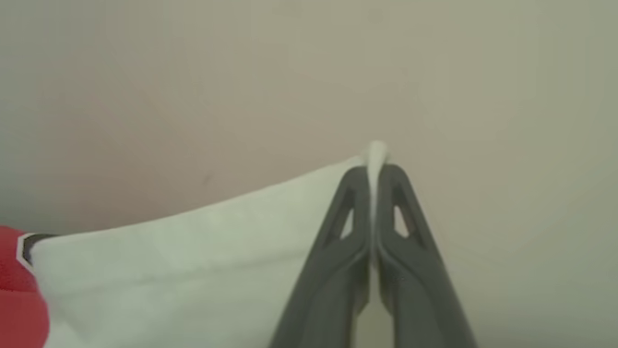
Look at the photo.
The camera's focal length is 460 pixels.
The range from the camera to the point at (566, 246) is 35.7 cm.
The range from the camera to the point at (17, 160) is 49.5 cm.
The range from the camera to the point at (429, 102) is 34.1 cm.
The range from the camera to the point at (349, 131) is 37.5 cm.
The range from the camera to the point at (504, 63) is 30.7 cm.
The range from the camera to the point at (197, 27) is 36.8 cm.
